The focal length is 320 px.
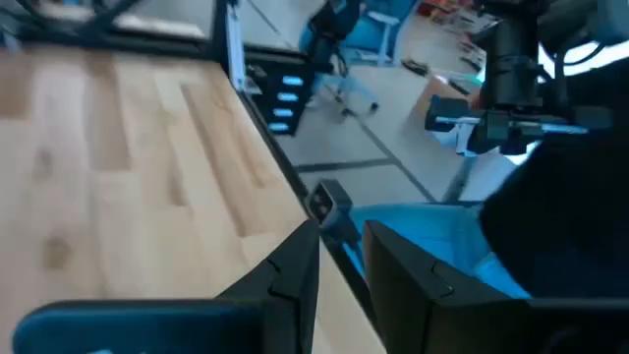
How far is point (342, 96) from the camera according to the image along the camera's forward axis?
114.34 inches

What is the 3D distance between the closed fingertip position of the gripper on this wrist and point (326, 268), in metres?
0.25

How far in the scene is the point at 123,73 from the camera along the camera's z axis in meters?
0.51

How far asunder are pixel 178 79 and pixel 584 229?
72.4cm

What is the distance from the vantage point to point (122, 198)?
332 mm

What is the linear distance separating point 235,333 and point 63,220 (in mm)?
343

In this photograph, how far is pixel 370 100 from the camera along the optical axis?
3.06 metres

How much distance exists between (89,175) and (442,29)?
5748 millimetres

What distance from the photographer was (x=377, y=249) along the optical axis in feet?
0.28

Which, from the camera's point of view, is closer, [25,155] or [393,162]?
[25,155]

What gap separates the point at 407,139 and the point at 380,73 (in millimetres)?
1379

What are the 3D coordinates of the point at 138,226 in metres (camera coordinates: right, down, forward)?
(-0.177, 0.046, 0.313)

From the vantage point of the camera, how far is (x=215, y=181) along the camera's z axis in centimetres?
39.4

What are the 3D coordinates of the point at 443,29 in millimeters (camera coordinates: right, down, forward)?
(2026, -2411, 5048)

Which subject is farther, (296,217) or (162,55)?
(162,55)

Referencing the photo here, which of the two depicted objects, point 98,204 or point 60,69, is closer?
point 98,204

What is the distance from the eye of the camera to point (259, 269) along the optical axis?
0.226 feet

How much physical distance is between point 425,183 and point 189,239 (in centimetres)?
210.5

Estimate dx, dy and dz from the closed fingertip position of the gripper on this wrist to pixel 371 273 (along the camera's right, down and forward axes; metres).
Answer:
(0.006, 0.008, -0.019)

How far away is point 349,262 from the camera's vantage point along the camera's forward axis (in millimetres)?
365

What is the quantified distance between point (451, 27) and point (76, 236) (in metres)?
5.85

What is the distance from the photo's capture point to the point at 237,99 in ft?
1.84

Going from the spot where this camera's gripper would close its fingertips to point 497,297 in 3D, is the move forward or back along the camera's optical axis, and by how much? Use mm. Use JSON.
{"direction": "back", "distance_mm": 52}

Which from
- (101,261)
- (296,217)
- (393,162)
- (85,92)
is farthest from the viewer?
(393,162)

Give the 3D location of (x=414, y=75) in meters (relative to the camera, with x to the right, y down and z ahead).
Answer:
(1.249, -1.344, 4.072)

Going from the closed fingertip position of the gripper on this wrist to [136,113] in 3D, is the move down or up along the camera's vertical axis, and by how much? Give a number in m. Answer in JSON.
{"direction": "up", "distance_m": 0.112}

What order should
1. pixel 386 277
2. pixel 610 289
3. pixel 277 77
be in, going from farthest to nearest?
pixel 277 77
pixel 610 289
pixel 386 277
